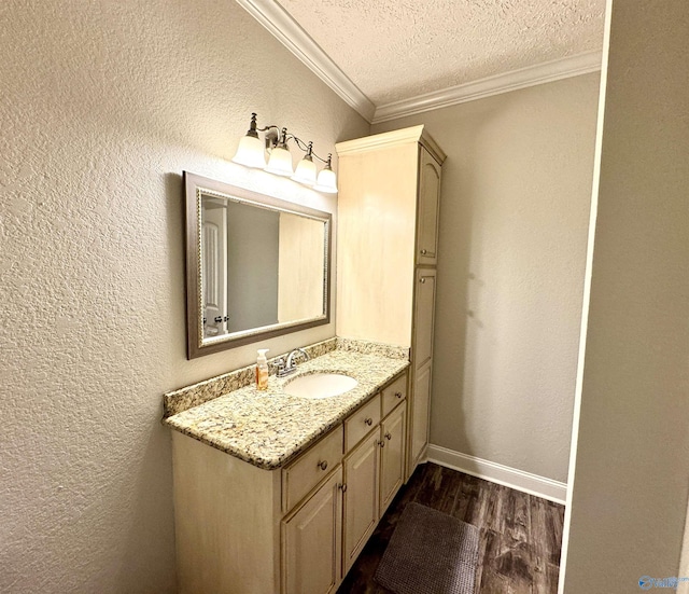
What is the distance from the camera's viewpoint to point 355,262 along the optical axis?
200cm

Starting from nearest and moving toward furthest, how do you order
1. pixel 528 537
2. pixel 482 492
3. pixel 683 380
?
1. pixel 683 380
2. pixel 528 537
3. pixel 482 492

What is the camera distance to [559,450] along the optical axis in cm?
192

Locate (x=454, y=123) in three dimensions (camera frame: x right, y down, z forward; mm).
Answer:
(736, -1156, 2078)

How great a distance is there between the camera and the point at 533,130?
1.86 m

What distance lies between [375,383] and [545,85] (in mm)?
1954

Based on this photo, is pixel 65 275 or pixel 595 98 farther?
pixel 595 98

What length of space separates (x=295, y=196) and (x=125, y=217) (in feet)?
2.78

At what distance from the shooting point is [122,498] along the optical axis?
3.42 ft

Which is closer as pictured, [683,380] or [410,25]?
[683,380]

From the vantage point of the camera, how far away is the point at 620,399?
1.97ft

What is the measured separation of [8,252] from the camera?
0.78 metres

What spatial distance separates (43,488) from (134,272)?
65 centimetres

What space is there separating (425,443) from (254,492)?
1621 millimetres

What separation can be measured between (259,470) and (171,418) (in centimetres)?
41

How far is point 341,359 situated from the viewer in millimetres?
1881

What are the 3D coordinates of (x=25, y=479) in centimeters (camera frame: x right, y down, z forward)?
(-85, 49, 83)

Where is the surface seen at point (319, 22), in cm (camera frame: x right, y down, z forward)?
(-12, -130, 148)

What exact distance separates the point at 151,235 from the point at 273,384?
0.80 m

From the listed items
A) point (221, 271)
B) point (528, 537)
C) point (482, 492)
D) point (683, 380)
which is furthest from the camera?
point (482, 492)

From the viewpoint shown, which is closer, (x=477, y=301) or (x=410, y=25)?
(x=410, y=25)

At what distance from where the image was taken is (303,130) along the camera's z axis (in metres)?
1.70

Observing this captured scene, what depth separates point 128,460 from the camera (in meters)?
1.05
